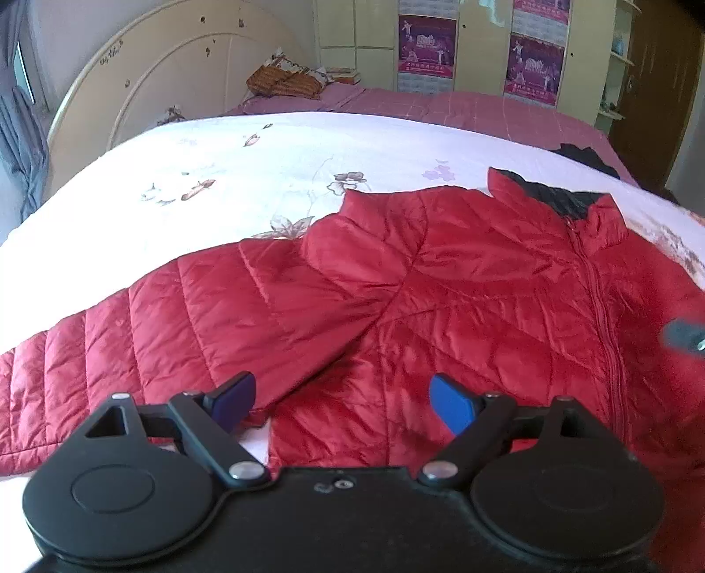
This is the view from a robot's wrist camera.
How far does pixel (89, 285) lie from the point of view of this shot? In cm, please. Pixel (89, 285) sits about 25.8 cm away.
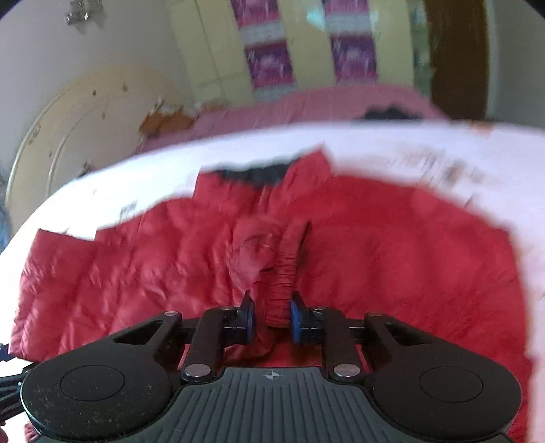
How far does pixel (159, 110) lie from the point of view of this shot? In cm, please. Pixel (159, 110) sits about 150.5 cm away.
